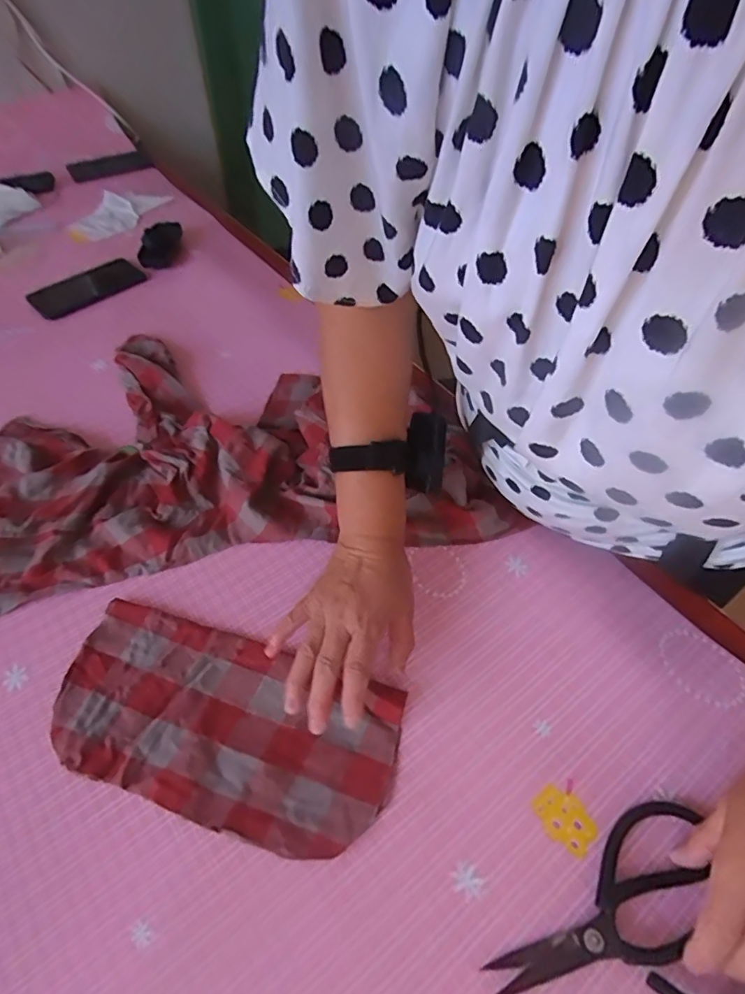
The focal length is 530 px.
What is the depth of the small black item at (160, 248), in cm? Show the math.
Edges: (159, 222), (159, 270)
Real size ≈ 7.8 cm
Size in pixels = 270 − 222 = 48 px
Distance from the camera = focal length × real size ÷ size in pixels = 530 × 7.8 ÷ 48 = 86.1 cm
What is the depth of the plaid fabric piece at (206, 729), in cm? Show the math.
Edges: (64, 677), (391, 791)
Real size ≈ 28.1 cm
Size in pixels = √((391 − 64)² + (791 − 677)²) = 346 px
Distance from the camera = focal length × real size ÷ size in pixels = 530 × 28.1 ÷ 346 = 43.0 cm
